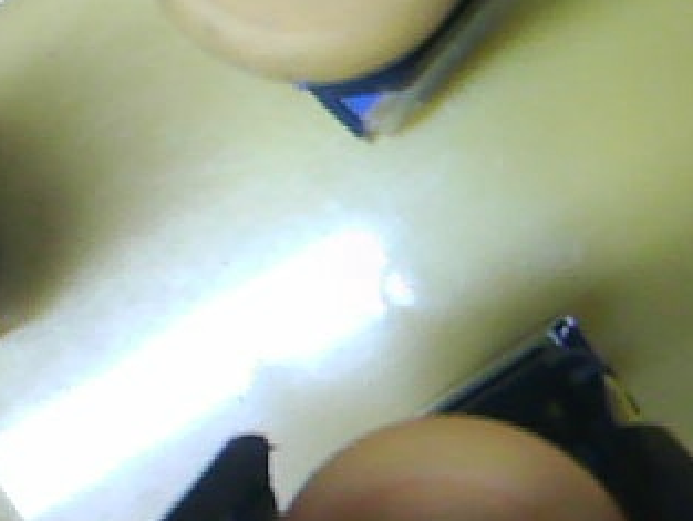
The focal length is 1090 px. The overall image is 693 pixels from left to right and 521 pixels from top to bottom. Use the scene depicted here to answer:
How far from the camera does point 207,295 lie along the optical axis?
0.197m

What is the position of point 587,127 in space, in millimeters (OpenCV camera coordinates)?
(41, -23, 184)

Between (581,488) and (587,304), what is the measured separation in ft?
0.306

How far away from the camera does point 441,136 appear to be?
0.619 ft

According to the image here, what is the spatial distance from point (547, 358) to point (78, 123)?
10.5 cm

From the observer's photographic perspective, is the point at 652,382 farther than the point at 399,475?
Yes

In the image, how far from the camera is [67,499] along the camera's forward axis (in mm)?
204

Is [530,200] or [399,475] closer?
[399,475]

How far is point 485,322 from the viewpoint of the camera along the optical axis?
0.189 metres

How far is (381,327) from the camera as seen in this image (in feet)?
0.630

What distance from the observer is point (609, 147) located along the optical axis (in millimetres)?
184

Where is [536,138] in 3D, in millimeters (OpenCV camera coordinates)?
(33, -21, 186)

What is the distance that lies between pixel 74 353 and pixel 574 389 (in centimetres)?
10.5

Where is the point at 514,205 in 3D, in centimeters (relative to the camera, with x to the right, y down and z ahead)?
(2.9, -1.0, 18.7)

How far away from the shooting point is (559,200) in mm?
186

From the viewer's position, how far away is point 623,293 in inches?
7.27

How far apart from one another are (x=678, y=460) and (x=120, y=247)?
12.2cm

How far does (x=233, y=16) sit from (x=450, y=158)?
0.077m

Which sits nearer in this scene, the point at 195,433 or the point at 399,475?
the point at 399,475

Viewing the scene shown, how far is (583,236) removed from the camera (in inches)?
7.29
